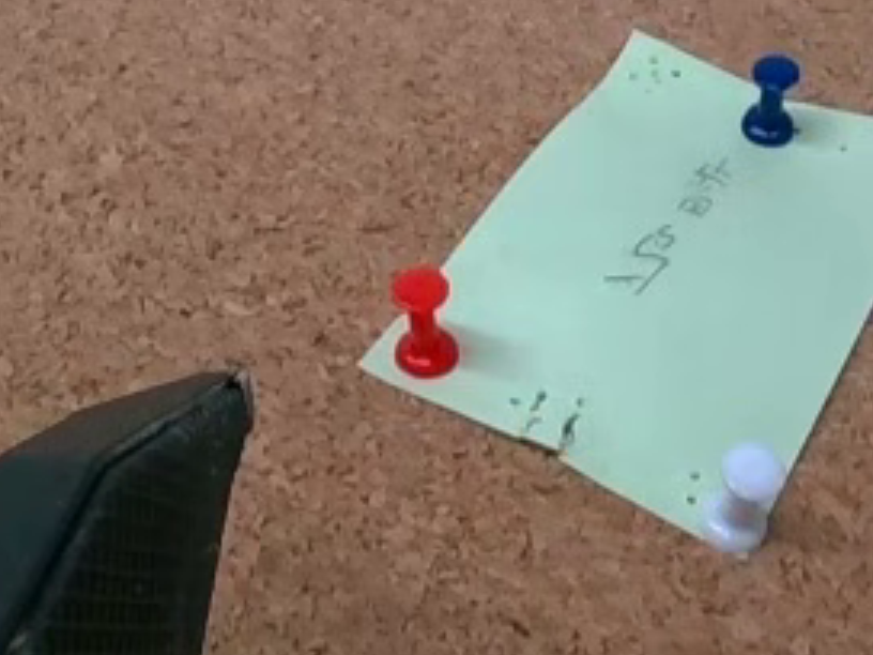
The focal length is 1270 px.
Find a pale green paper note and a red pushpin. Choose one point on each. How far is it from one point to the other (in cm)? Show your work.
Pale green paper note: pixel (665, 280), depth ≈ 17.2 cm
Red pushpin: pixel (428, 351), depth ≈ 15.8 cm
Gap in the image plane ≈ 3.2 cm
Depth gap = 17.2 − 15.8 = 1.4 cm
Distance = √(gap in the image plane² + depth gap²) = √(3.2² + 1.4²) = 3.5 cm
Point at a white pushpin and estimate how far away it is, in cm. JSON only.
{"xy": [736, 521], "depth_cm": 14.3}
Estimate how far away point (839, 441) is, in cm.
15.7
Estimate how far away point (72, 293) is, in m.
0.159
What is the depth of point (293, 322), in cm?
16.0
